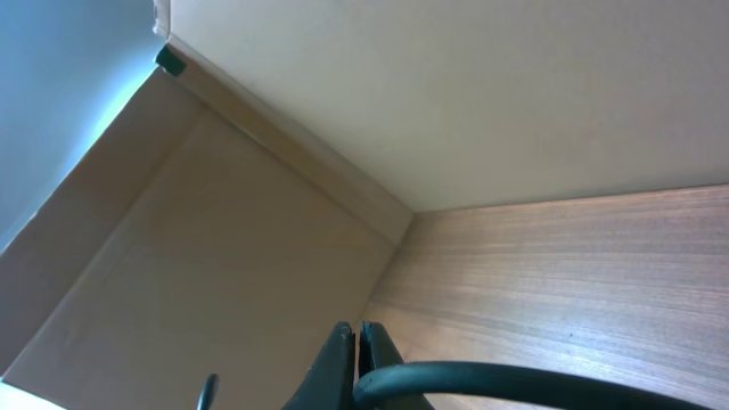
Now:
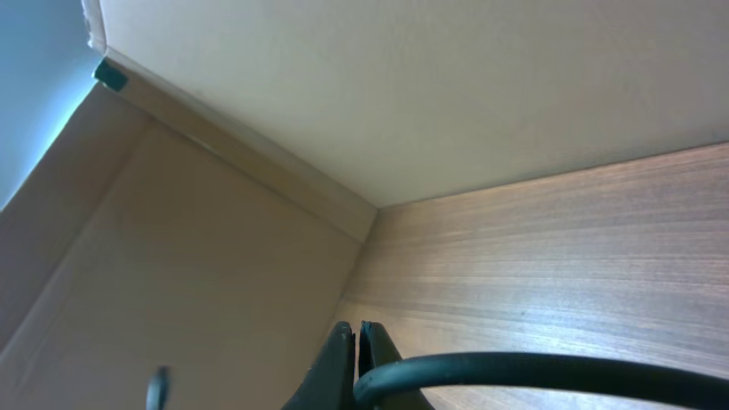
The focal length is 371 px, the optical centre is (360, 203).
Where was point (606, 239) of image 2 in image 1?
[672, 267]
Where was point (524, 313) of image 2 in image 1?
[573, 335]
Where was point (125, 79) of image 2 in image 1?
[184, 65]
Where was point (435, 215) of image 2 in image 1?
[477, 225]
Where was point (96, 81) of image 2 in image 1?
[156, 65]
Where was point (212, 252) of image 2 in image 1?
[250, 241]
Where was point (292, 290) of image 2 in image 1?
[323, 287]
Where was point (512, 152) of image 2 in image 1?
[570, 167]
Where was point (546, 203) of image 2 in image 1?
[602, 223]
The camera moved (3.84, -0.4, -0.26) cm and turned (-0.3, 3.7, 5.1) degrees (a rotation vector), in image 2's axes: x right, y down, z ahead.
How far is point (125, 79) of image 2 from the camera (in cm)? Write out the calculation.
Same point in image 1: (184, 65)
Lens distortion: small
Without the rotation = (184, 65) rotated by (0.3, -3.7, -5.1) degrees = (141, 76)
Parallax in x = 141 - 125 = 16 px
Pixels from centre = 141 - 360 = -219 px
Depth = (focal length * move right - pixels from centre * move ahead) / parallax = (371 * 3.84 - (-219) * (-0.26)) / 16 = (1424.64 - 56.94) / 16 = 1367.7 / 16 = 85.5 cm
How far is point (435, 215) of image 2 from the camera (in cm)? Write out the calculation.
Same point in image 1: (477, 225)
Lens distortion: small
Without the rotation = (477, 225) rotated by (0.3, -3.7, -5.1) degrees = (453, 213)
Parallax in x = 453 - 435 = 18 px
Pixels from centre = 453 - 360 = 93 px
Depth = (focal length * move right - pixels from centre * move ahead) / parallax = (371 * 3.84 - 93 * (-0.26)) / 18 = (1424.64 - (-24.18)) / 18 = 1448.82 / 18 = 80.5 cm
